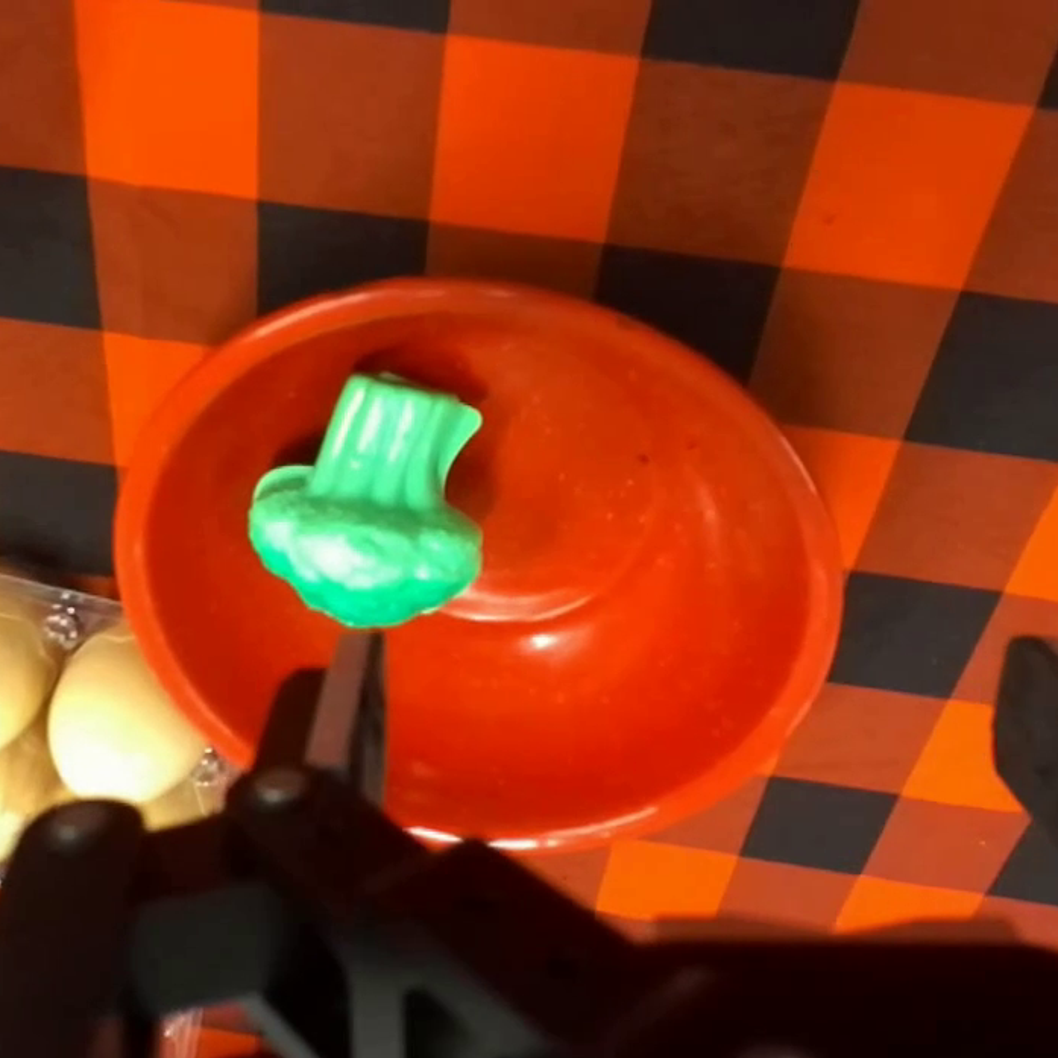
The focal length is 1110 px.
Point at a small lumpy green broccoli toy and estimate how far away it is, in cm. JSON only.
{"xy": [363, 541], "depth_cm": 24.8}
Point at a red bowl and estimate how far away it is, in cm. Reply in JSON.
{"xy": [606, 685], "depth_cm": 30.1}
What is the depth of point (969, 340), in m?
0.26
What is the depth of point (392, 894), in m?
0.09
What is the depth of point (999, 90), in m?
0.23
